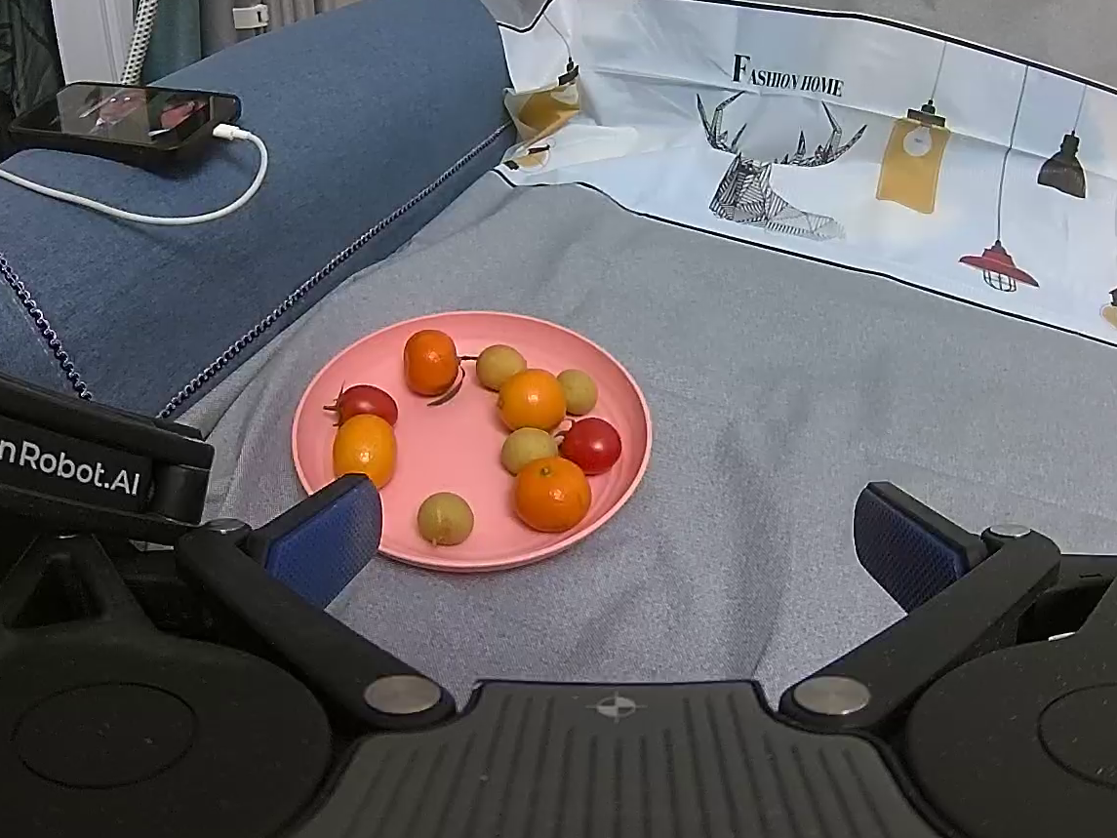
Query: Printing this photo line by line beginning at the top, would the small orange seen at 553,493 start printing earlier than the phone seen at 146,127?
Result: no
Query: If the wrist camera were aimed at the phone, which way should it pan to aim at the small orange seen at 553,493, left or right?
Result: right
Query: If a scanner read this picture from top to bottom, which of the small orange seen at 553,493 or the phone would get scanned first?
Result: the phone
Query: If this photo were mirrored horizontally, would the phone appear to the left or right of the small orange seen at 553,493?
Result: right
